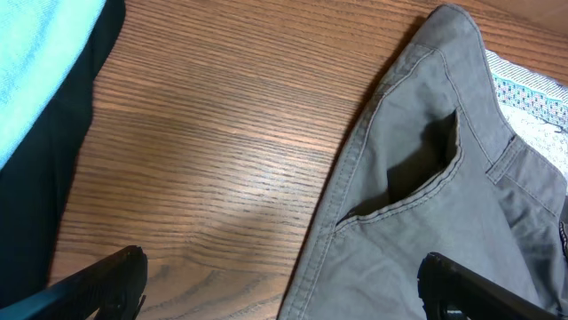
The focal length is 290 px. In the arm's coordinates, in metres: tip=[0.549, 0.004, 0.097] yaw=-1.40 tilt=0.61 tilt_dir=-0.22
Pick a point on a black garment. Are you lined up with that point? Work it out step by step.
Black garment: at (38, 170)
Where the gripper would land if it went straight down: (244, 225)
Error right in the picture ≈ -0.113 m
Error up in the picture ≈ 0.033 m
Picture right, in the arm's axes = (cos(yaw), sin(yaw)) = (cos(-1.40), sin(-1.40)) = (0.170, -0.985)
Picture up, in the arm's axes = (-sin(yaw), cos(yaw)) = (0.985, 0.170)
Move = error right × picture right + error up × picture up = -0.113 × (0.170, -0.985) + 0.033 × (0.985, 0.170) = (0.013, 0.117) m
Target = tip + move = (0.549, 0.004) + (0.013, 0.117) = (0.562, 0.121) m
Length of the move = √(0.013² + 0.117²) = 0.118 m
Lined up (within 0.02 m)? 0.118 ≥ 0.02, so no
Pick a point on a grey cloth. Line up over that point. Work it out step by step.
Grey cloth: at (442, 187)
Where the gripper would land if it went straight down: (244, 225)
Error right in the picture ≈ 0.147 m
Error up in the picture ≈ 0.028 m
Picture right, in the arm's axes = (cos(yaw), sin(yaw)) = (cos(-1.40), sin(-1.40)) = (0.170, -0.985)
Picture up, in the arm's axes = (-sin(yaw), cos(yaw)) = (0.985, 0.170)
Move = error right × picture right + error up × picture up = 0.147 × (0.170, -0.985) + 0.028 × (0.985, 0.170) = (0.053, -0.140) m
Target = tip + move = (0.549, 0.004) + (0.053, -0.140) = (0.602, -0.136) m
Length of the move = √(0.053² + (-0.140)²) = 0.150 m
Lined up already (within 0.02 m)? 0.150 ≥ 0.02, so no
